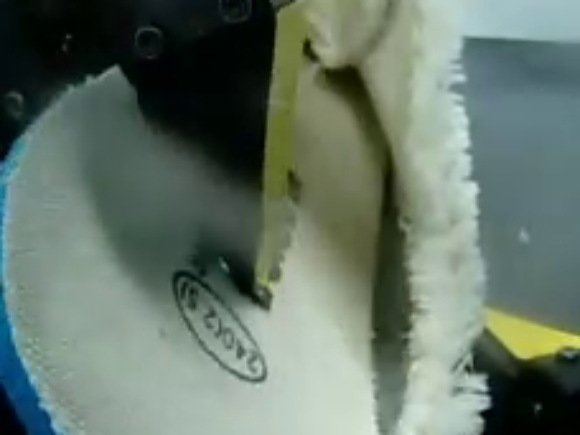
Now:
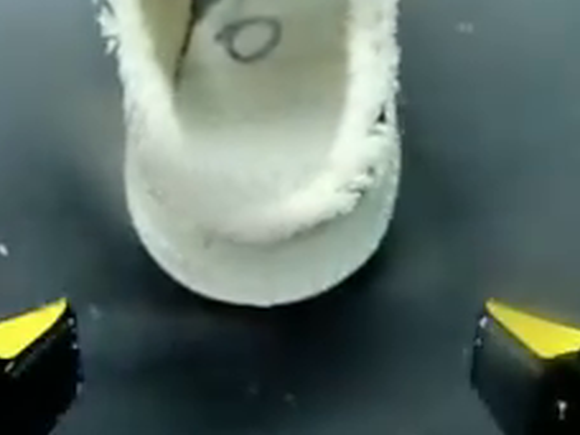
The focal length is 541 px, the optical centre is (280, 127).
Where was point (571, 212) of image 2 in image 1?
out of view
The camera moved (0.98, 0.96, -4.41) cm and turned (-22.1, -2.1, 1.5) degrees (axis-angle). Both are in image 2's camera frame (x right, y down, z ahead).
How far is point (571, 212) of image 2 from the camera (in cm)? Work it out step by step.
Same point in image 1: out of view, so can't triangulate
Estimated depth ≈ 15.4 cm
